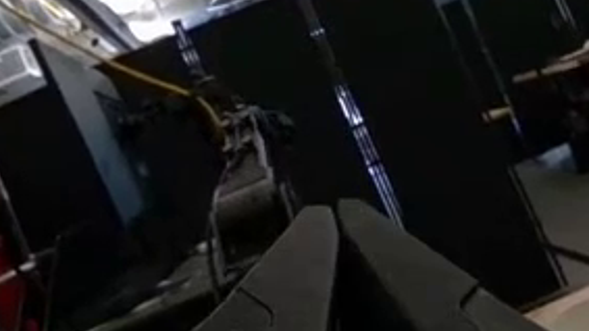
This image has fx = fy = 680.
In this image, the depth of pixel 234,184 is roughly 0.67m.
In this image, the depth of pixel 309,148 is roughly 2.83m.
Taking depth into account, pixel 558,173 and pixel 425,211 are 2.91m apart.
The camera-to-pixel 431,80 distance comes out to 2.91m.
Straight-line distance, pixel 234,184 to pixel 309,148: 2.17m.
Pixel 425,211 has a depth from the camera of 2.87m.
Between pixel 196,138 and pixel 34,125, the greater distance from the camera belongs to pixel 34,125.
